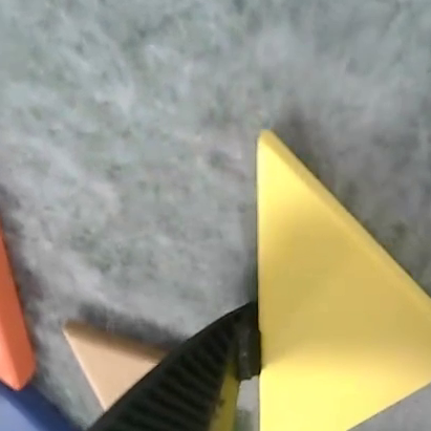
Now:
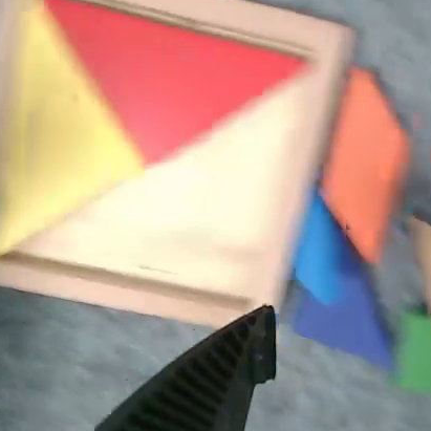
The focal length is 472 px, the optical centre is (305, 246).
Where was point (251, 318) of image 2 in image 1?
on the gripper
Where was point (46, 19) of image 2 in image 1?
out of view
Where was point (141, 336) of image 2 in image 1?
out of view
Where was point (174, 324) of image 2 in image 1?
out of view
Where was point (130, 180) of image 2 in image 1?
out of view
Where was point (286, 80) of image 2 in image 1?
out of view
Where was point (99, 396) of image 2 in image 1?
out of view
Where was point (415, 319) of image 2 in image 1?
out of view
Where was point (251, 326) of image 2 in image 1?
on the gripper
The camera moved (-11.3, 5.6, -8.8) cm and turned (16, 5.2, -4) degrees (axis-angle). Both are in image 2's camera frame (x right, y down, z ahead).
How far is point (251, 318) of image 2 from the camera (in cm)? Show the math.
In image 1: it moves with the camera, so can't triangulate
Depth by eye ≈ 11.9 cm
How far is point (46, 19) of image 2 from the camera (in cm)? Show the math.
In image 1: out of view, so can't triangulate
Depth by eye ≈ 17.5 cm
